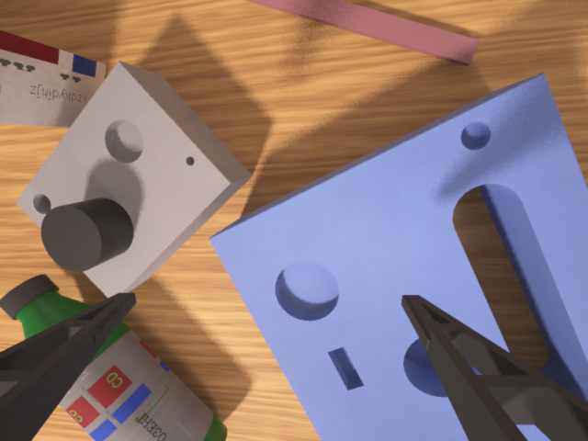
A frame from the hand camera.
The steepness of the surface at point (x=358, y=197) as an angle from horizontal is 0 degrees.
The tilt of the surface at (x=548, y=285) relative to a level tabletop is 90 degrees.
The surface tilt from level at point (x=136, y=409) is 49 degrees.
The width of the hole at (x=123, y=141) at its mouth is 0.9in.
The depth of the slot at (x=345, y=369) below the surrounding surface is 0.3in.
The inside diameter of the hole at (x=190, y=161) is 0.2in.
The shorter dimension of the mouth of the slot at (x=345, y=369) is 0.4in.
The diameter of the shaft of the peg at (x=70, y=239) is 1.4in.
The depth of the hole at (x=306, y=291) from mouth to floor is 0.3in.
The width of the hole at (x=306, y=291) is 1.3in.
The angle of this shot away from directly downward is 17 degrees.
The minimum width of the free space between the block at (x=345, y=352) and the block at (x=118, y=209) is 0.5in.
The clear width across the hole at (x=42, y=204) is 0.5in.
